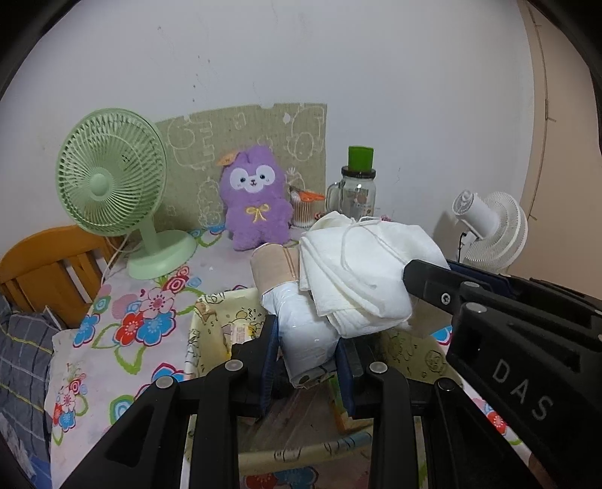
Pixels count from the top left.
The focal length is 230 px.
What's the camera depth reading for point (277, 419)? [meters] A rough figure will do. 0.18
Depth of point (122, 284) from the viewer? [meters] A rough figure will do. 0.36
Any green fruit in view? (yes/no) no
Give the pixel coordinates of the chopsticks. not visible
